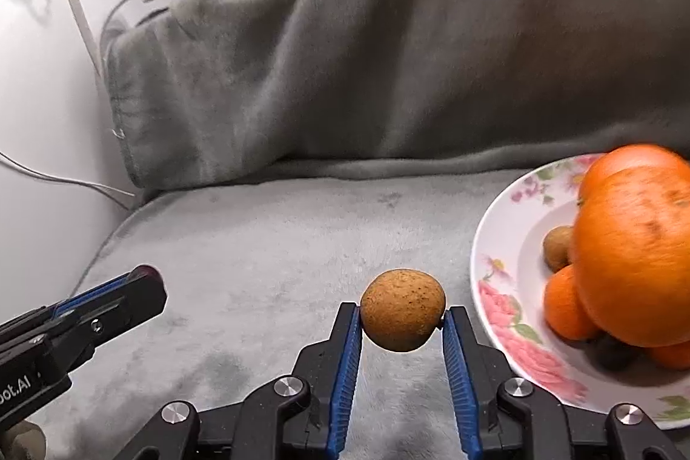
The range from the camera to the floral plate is 19 cm.
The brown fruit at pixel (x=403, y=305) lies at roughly 11 cm from the camera.
